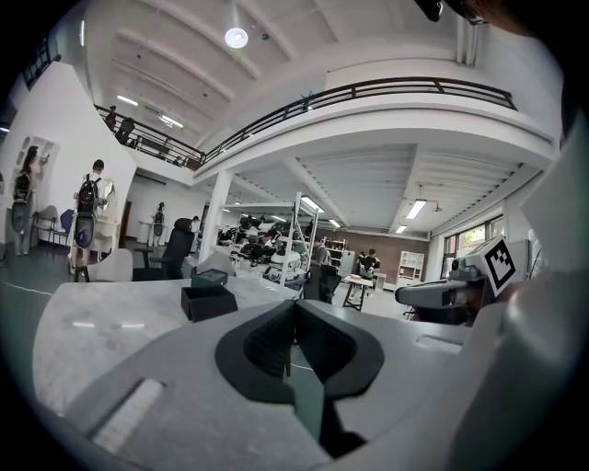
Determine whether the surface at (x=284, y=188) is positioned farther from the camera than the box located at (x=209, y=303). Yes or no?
yes
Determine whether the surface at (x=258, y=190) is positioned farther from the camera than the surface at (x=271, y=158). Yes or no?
yes
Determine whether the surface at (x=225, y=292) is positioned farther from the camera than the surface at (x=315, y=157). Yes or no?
no
